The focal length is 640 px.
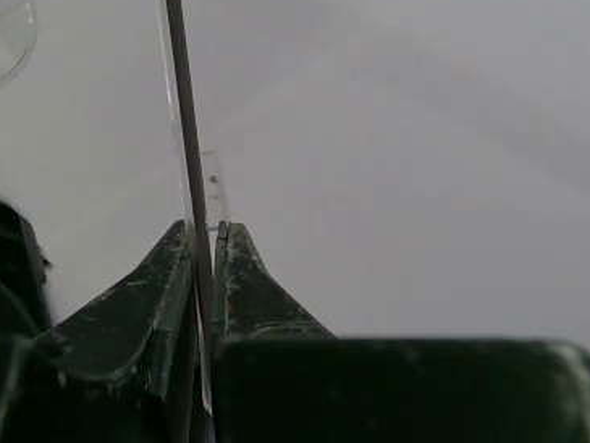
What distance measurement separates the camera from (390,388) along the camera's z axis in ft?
0.111

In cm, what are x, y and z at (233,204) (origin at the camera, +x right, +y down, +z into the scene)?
(-6.9, -2.0, 70.8)

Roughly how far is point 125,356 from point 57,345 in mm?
11

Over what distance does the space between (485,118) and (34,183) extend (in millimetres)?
506

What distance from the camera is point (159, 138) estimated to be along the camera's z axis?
0.701 metres

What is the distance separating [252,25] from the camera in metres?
0.674

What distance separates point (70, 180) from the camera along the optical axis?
71.3 cm

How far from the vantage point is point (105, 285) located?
73.3cm

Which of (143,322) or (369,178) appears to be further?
(369,178)

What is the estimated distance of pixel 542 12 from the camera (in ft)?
2.145

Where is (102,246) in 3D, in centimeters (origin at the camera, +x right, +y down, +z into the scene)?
(-22.3, 2.9, 72.5)

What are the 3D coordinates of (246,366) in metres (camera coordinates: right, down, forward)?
(-0.003, 0.007, 0.034)

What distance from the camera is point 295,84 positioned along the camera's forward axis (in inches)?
26.86

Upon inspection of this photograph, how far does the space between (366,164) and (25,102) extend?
0.394 meters

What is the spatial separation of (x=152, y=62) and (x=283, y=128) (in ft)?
0.539

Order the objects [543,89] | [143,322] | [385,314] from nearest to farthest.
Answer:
[143,322]
[543,89]
[385,314]

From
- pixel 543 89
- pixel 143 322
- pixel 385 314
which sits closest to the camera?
pixel 143 322

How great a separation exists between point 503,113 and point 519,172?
0.204 feet

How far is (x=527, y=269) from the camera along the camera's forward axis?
691 millimetres

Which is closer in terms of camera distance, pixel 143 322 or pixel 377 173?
pixel 143 322

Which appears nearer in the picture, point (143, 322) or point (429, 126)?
point (143, 322)

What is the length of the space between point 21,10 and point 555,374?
762 mm

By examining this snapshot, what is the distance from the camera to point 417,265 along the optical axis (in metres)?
0.700
